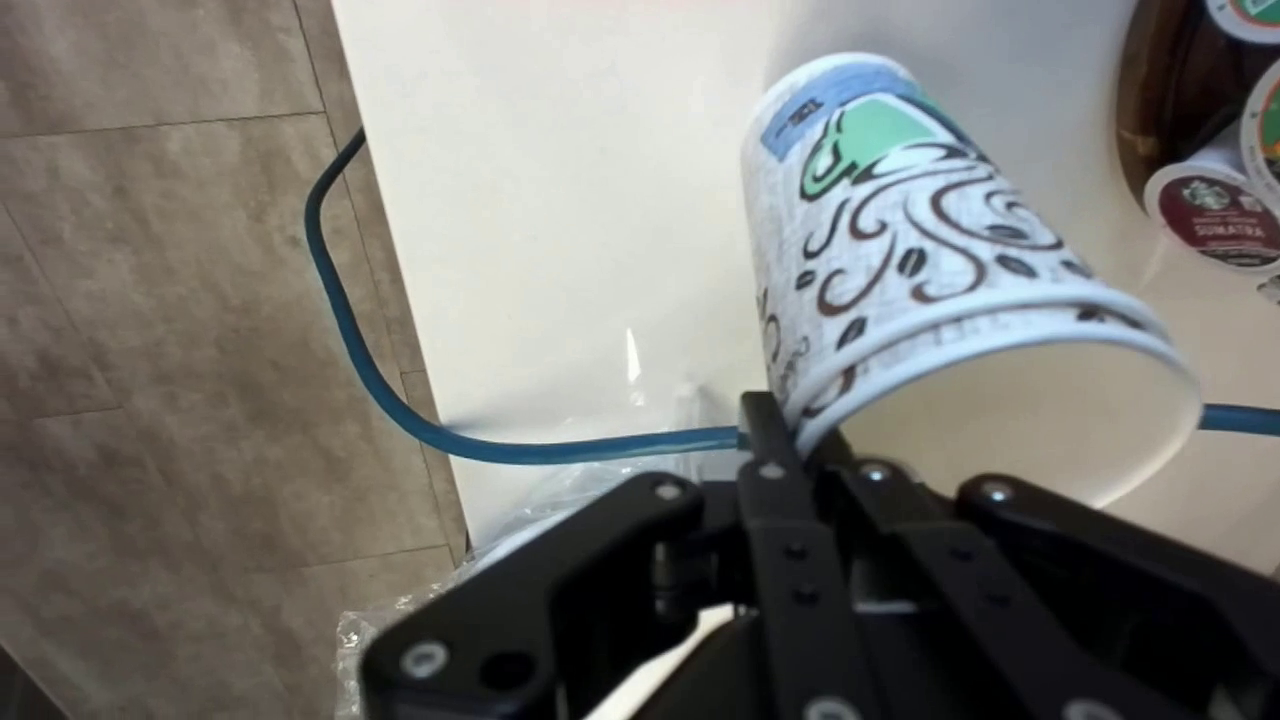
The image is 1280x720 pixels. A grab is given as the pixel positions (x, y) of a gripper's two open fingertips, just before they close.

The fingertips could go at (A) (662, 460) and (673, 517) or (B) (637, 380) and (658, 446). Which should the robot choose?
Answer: B

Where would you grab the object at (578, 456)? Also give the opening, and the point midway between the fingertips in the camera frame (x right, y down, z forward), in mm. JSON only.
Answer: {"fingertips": [[594, 380], [599, 467]], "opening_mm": 48, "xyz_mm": [-21, 26, 308]}

